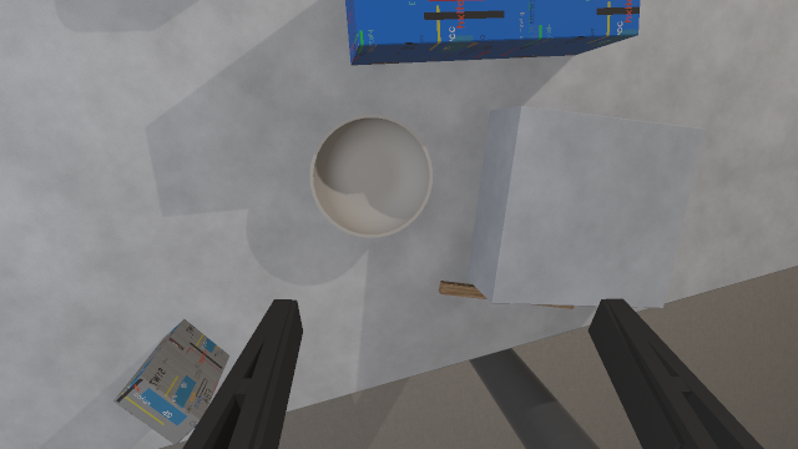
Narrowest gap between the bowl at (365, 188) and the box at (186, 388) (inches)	6.6
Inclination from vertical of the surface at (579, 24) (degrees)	90
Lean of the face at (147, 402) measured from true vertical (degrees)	90
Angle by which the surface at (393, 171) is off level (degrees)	1
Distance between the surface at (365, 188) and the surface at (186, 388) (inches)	8.8
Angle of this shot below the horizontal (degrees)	74
